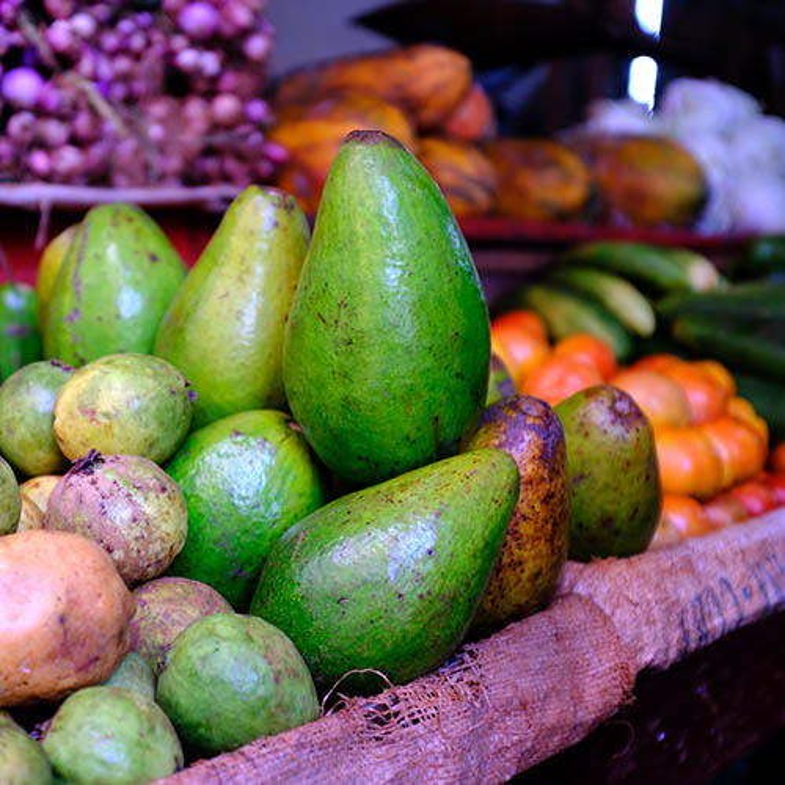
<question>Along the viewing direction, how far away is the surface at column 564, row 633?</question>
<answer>About 25 inches</answer>
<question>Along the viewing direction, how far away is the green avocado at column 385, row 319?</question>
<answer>About 24 inches</answer>
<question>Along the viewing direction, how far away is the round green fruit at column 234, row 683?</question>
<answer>About 22 inches</answer>
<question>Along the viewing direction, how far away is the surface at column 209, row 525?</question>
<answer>About 24 inches</answer>
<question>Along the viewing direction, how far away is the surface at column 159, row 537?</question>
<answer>About 23 inches</answer>
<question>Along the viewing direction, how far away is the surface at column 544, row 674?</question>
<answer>About 24 inches</answer>
